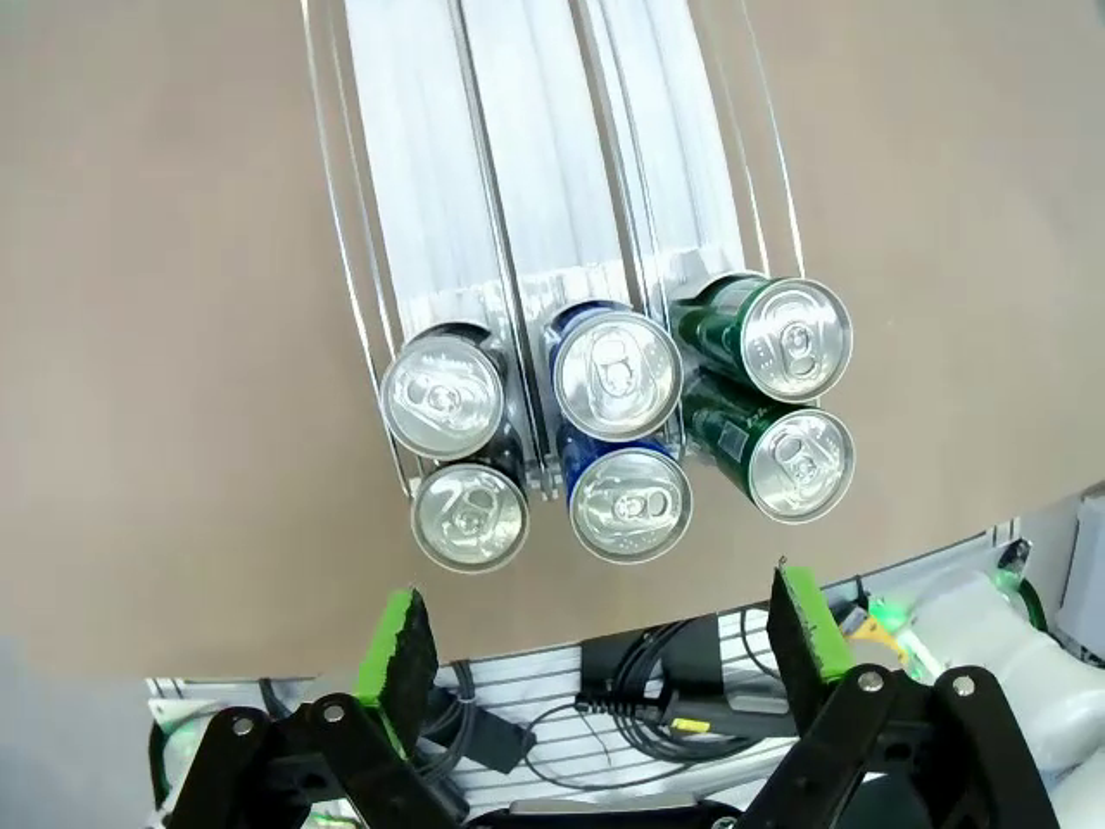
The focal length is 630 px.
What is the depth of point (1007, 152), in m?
0.36
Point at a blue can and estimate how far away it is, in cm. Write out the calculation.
Position in the image: (631, 501)
Endpoints: (567, 493), (691, 493)
Span in the image = 691 - 567 = 124 px
True span ≈ 5.2 cm
Depth = focal length × true span / span in the image = 630 × 5.2 / 124 = 26.4 cm
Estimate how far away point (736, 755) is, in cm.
62.2
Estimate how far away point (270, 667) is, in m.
0.42
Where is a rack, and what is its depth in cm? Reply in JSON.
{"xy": [527, 164], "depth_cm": 34.9}
